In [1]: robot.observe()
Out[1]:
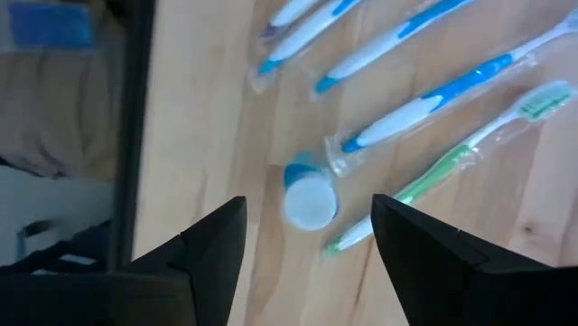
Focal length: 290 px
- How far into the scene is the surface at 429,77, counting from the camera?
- It's roughly 201 millimetres from the lens.
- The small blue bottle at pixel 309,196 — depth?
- About 124 millimetres.
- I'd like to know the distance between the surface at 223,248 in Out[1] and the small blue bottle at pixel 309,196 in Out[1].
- Approximately 53 millimetres.
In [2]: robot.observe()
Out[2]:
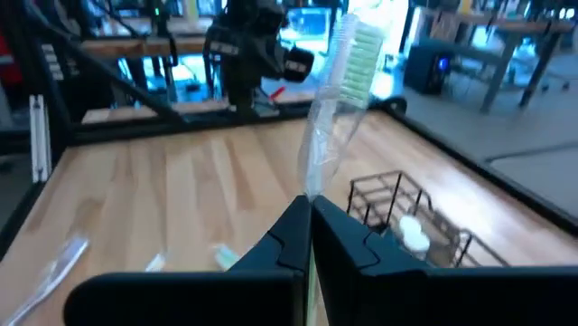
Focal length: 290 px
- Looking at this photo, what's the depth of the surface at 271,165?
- Roughly 547 millimetres from the viewpoint.
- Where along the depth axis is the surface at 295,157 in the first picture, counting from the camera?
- Looks like 221 millimetres.
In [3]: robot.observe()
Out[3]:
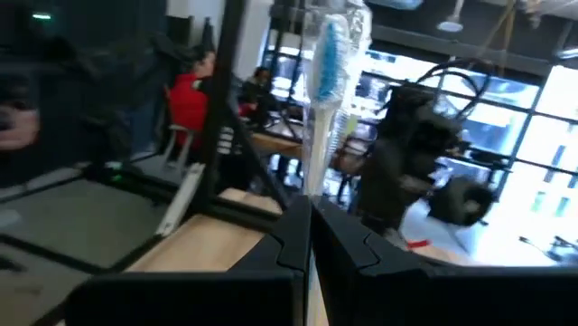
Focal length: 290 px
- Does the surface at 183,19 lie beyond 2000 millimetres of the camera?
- Yes.
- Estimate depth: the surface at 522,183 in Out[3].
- About 4161 millimetres.
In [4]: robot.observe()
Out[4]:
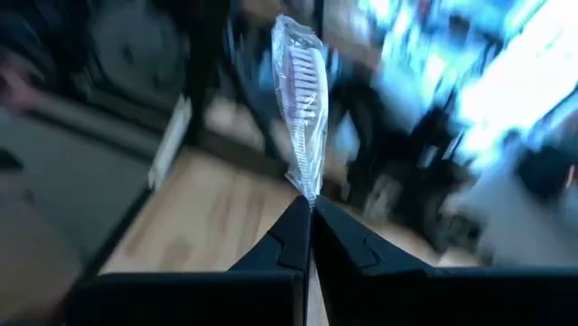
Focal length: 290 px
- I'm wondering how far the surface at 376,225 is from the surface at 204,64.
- Close to 467 millimetres.
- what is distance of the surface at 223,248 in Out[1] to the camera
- About 79 millimetres.
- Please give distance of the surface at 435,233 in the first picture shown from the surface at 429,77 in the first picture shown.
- Straight line: 162 millimetres.
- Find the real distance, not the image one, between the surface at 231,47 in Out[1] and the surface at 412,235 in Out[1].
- Best guess: 184 millimetres.
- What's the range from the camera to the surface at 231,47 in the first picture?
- It's 213 millimetres away.
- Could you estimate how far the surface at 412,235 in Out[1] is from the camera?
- It's about 78 millimetres away.
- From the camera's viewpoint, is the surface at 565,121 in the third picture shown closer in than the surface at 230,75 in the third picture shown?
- No.
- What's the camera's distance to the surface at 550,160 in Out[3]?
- 4054 millimetres from the camera.
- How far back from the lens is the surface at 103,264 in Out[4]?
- The surface at 103,264 in Out[4] sits about 394 millimetres away.
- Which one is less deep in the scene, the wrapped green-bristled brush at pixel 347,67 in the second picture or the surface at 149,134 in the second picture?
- the wrapped green-bristled brush at pixel 347,67 in the second picture
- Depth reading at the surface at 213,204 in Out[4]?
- About 523 millimetres from the camera.
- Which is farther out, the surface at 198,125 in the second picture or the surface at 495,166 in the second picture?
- The surface at 495,166 in the second picture is more distant.
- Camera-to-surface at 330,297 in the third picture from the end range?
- Somewhere near 79 millimetres.
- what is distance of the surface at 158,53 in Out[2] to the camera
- Roughly 1380 millimetres from the viewpoint.
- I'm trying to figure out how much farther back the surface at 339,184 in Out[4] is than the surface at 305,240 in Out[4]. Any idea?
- 583 millimetres more distance.
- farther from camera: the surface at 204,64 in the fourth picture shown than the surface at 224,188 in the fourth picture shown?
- No.
